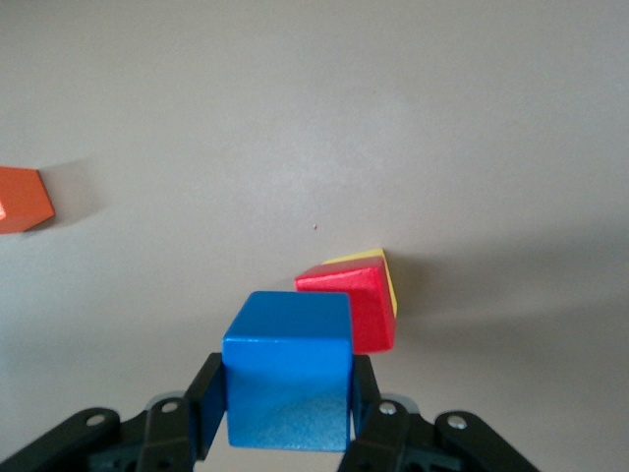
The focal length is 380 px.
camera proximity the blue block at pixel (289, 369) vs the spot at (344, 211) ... blue block at pixel (289, 369)
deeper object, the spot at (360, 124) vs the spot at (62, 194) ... spot at (62, 194)
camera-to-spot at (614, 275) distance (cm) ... 26.5
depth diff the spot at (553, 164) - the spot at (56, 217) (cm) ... -9.7
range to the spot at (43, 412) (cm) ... 38.7
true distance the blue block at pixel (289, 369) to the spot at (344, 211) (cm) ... 17.9
